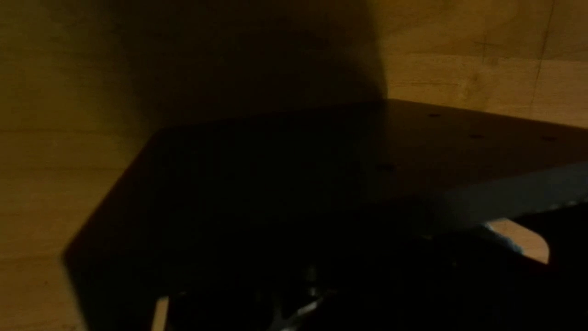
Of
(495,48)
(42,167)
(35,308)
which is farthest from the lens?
(495,48)

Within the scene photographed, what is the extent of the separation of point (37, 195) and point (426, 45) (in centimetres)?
22.8

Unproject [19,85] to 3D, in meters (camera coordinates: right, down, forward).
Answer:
(-0.128, -0.038, 0.157)

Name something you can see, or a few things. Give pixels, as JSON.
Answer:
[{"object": "pale scrap", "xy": [503, 239]}]

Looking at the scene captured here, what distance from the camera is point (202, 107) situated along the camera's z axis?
179 millimetres

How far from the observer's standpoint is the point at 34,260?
0.596 feet

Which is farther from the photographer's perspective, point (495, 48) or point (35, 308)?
point (495, 48)

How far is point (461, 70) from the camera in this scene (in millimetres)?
209

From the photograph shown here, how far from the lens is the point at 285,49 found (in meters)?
0.180

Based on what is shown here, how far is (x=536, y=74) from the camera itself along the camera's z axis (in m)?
0.222

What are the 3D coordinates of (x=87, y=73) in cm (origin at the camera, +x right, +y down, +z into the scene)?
(-10.0, -4.5, 16.2)

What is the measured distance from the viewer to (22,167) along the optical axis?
0.167 metres

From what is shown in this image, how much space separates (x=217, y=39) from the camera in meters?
0.171

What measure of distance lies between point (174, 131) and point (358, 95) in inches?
4.12

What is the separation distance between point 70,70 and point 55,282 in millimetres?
117

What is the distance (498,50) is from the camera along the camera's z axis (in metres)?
0.210

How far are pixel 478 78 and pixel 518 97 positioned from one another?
3.6cm

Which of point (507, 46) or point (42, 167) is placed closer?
point (42, 167)
